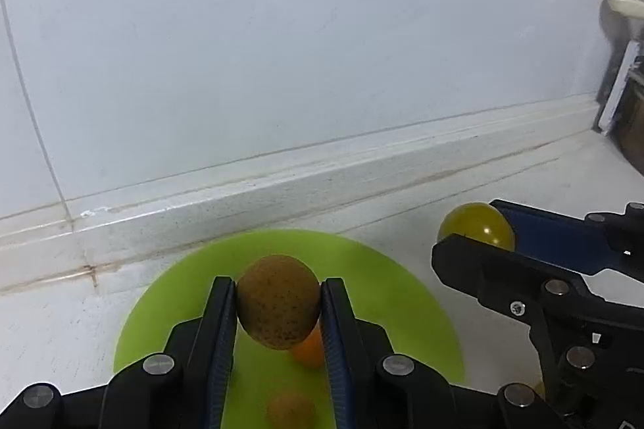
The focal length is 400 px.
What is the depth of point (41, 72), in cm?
20.7
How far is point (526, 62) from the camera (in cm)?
36.7
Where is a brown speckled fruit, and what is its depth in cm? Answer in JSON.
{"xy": [276, 287], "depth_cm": 10.6}
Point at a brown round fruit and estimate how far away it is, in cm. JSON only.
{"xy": [291, 412], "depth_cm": 19.6}
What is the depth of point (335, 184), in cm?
34.5
